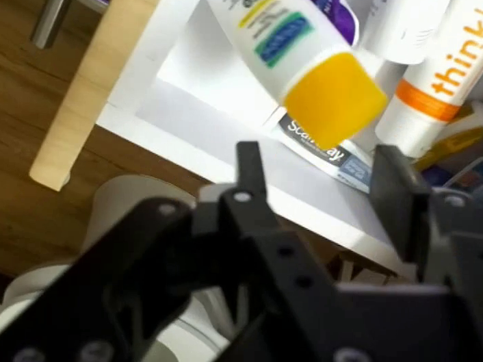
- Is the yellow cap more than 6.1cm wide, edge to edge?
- No
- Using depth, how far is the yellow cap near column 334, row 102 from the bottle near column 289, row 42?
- That's roughly 3.4cm.
